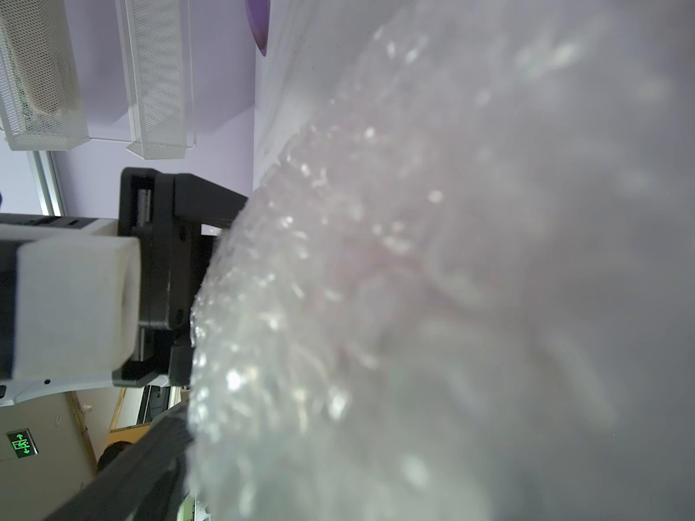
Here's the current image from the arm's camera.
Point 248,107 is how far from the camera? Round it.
63 centimeters
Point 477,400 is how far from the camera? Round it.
7 centimeters
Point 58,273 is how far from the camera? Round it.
7 centimeters
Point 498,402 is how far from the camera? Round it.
7 centimeters
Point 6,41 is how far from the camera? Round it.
36 centimeters
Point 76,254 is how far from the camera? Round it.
7 centimeters
